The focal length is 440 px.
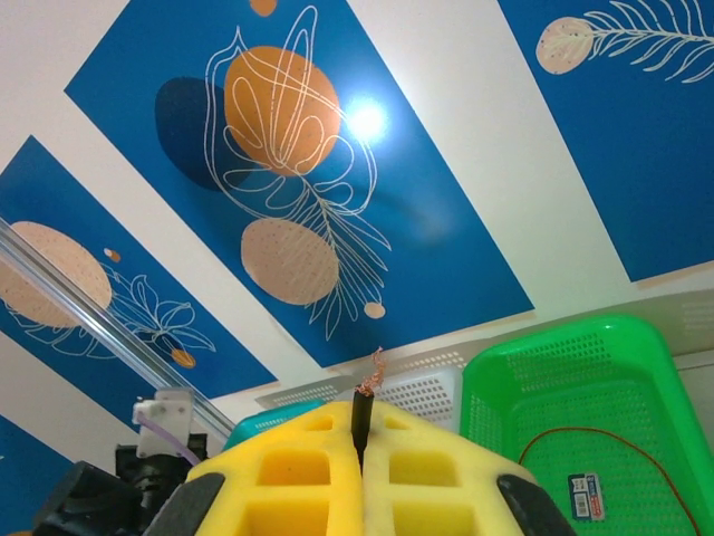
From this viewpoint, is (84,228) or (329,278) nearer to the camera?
(329,278)

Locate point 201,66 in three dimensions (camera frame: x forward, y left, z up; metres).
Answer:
(0.539, 0.190, 0.249)

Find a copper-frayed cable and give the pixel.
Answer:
(363, 415)

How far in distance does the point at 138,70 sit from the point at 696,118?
64.2 centimetres

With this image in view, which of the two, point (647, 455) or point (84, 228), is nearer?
point (647, 455)

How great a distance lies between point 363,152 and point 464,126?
0.127 meters

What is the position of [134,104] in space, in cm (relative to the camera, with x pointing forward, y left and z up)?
(60.0, 30.4, 22.6)

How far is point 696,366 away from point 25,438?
1080 millimetres

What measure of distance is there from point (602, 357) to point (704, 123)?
312mm

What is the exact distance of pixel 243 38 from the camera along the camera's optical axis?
0.503 m

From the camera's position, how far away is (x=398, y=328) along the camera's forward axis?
0.725 m

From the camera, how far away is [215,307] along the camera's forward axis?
2.710 feet

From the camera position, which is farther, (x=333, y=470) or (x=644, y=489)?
(x=644, y=489)

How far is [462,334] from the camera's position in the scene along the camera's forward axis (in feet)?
2.273

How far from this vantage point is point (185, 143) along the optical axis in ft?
2.022

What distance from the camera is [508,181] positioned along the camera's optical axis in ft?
1.700

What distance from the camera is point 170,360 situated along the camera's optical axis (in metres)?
0.992

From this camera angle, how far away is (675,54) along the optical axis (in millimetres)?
400
